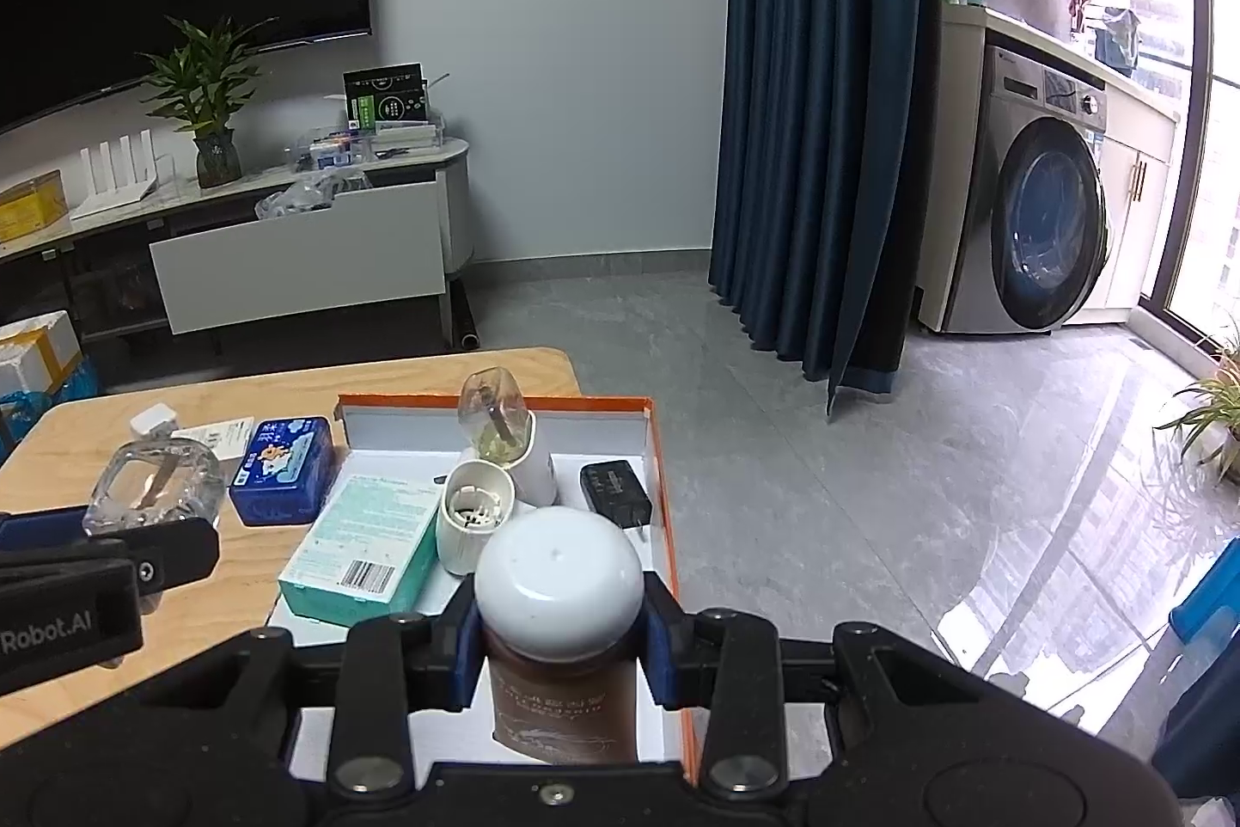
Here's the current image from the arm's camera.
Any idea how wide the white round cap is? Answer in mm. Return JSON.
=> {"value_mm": 29}
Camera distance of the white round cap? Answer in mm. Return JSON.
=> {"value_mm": 105}
